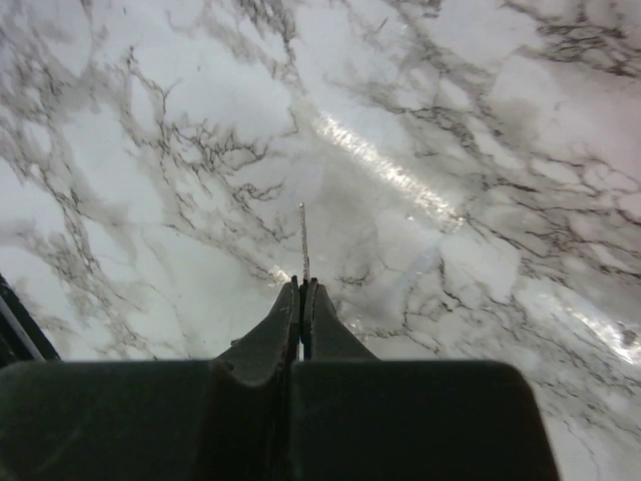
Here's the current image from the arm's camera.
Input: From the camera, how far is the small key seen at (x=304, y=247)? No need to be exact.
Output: 9 in.
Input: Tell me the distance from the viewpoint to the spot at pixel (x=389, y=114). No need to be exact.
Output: 9 in.
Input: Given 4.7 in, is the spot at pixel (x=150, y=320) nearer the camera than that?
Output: Nope.
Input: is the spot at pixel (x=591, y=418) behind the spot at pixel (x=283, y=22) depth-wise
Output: Nope.
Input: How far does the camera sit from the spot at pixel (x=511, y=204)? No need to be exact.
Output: 8 in.
